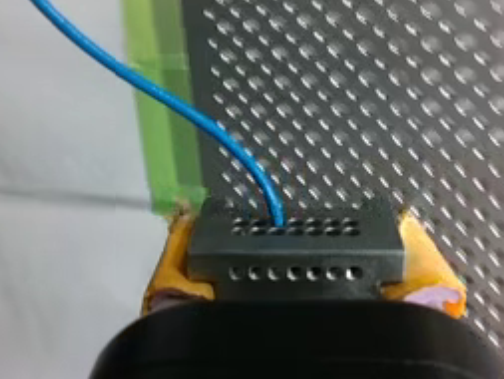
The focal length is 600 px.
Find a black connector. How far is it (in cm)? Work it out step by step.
Position in the image: (299, 260)
Edge pixels: (190, 250), (403, 248)
Size in the image = √((403 - 190)² + (250 - 248)²) = 213 px
True size ≈ 3.9 cm
Depth = focal length × true size / size in the image = 600 × 3.9 / 213 = 11.0 cm
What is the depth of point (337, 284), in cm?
10.8
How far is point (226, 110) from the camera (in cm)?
43.3
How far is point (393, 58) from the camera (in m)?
0.379
